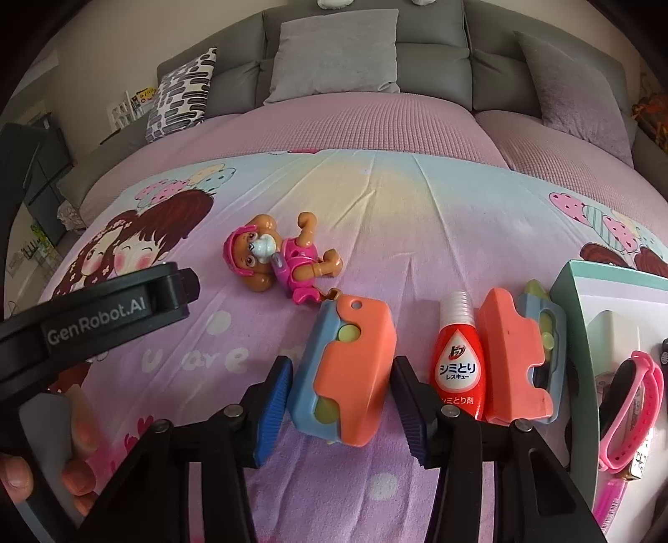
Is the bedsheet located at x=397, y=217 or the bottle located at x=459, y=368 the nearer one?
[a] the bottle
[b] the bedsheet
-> [a] the bottle
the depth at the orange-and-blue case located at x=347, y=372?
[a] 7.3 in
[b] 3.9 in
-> [b] 3.9 in
